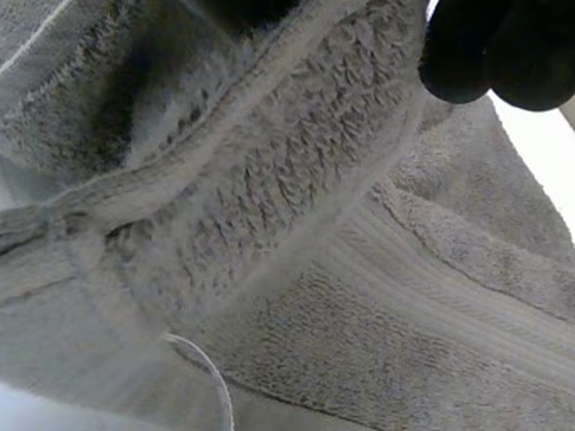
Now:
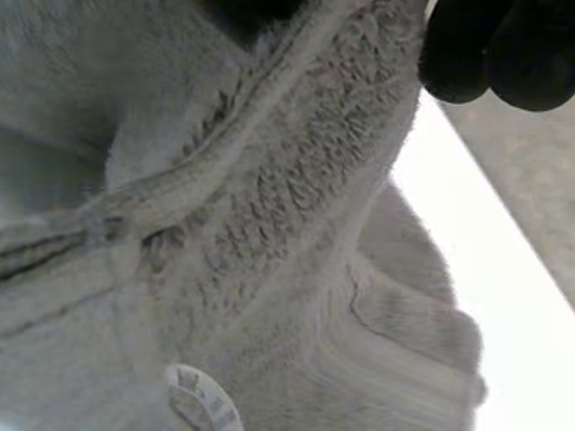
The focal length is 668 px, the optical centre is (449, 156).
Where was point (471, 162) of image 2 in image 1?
[565, 127]
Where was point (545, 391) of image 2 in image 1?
out of view
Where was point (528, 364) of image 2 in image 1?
out of view
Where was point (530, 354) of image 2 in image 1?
out of view
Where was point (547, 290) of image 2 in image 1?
out of view
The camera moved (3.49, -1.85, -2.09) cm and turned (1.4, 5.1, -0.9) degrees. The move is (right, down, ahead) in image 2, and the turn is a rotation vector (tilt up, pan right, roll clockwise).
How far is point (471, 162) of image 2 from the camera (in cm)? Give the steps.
In image 1: (565, 127)
Lens distortion: small
Corrected for the turn = (565, 127) rotated by (-1.4, -5.1, 0.9) degrees = (505, 145)
Disparity in x = 505 - 471 = 34 px
Pixels from centre = 505 - 449 = 56 px
Depth = (focal length × move right - pixels from centre × move ahead) / disparity = (668 × 3.49 - 56 × (-2.09)) / 34 = (2331.32 - (-117.04)) / 34 = 2448.36 / 34 = 72.0 cm
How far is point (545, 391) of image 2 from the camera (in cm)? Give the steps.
In image 1: out of view, so can't triangulate
Depth ≈ 55.3 cm
